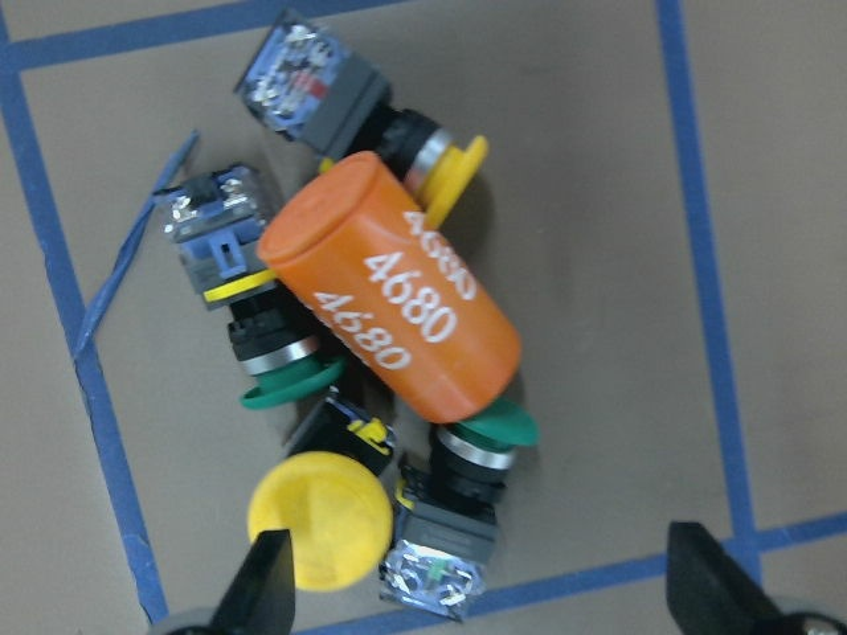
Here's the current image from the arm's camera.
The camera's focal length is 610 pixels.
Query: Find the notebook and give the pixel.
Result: not in view
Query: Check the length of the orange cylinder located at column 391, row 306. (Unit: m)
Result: 0.089
